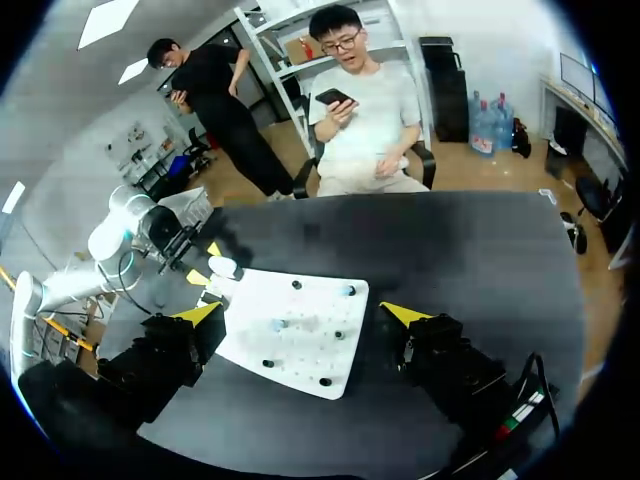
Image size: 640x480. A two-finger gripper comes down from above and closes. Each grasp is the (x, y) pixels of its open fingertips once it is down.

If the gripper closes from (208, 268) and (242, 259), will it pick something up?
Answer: No

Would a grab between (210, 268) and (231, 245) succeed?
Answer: Yes

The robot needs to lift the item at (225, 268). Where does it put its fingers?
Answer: [[225, 248], [225, 283]]

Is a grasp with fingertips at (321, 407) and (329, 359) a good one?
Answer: No

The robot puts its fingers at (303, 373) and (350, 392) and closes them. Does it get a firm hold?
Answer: Yes

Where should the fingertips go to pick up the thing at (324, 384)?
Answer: [[320, 393], [331, 370]]

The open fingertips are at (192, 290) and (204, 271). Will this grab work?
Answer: Yes

